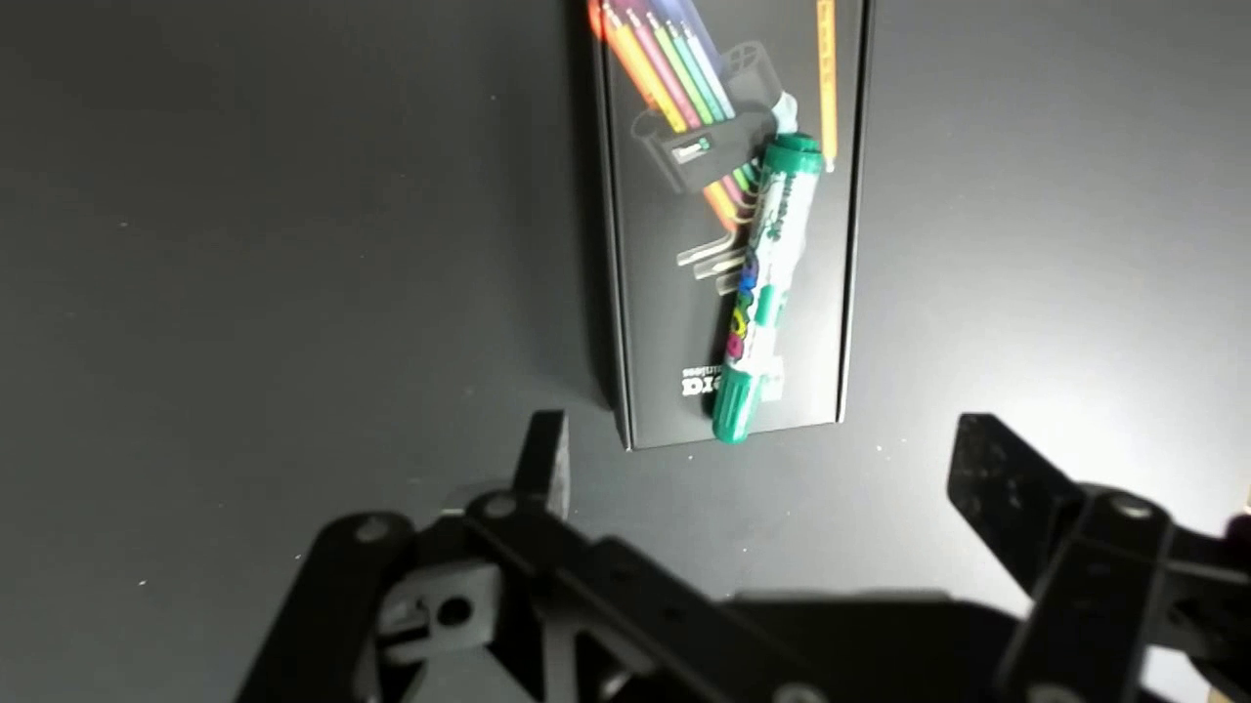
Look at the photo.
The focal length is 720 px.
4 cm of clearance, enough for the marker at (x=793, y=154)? Yep.
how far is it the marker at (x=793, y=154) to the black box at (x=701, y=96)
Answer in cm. Roughly 3.7 cm.
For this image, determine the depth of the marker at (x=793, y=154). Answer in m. Roughly 0.241 m.
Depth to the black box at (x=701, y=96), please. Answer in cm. Roughly 24.5 cm.
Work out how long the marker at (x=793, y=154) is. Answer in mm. Roughly 119 mm.
